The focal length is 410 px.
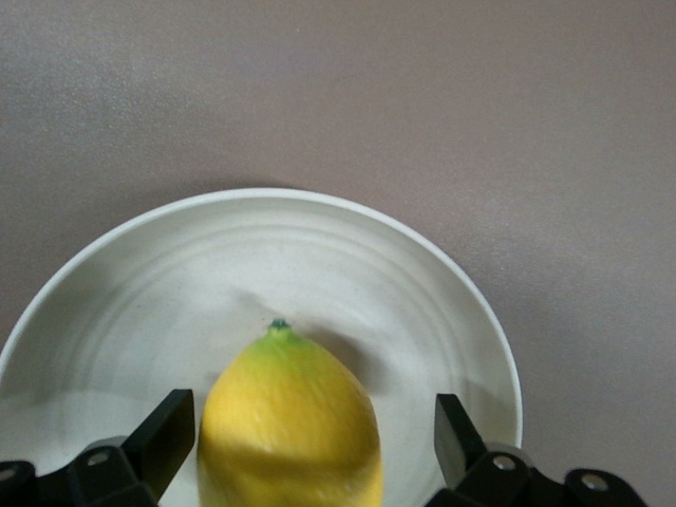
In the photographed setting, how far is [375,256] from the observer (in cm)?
15.5

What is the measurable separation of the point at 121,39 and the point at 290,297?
11.3cm

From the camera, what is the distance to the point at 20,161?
15.0 cm

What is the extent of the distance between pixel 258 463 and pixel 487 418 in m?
0.100

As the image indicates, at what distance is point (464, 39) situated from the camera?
0.528 feet

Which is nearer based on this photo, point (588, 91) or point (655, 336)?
point (588, 91)

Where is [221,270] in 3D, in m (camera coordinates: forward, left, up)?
(0.154, 0.045, -0.005)

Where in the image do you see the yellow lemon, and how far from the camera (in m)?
[290,423], 0.121 m

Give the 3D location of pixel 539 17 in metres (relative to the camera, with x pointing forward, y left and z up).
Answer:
(0.163, -0.080, 0.097)

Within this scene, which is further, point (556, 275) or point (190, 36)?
point (556, 275)

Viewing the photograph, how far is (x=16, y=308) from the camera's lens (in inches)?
6.25

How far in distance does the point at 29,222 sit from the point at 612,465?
0.285m

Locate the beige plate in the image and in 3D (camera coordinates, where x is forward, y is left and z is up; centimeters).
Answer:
[423, 286], at (15.9, -3.2, -1.1)

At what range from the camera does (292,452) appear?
11.8cm

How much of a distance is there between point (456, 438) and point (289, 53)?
146 millimetres

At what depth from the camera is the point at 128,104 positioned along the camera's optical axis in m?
0.151

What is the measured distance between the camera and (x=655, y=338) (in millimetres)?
194

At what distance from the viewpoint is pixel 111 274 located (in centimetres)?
14.3

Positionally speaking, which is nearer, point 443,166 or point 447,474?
point 447,474
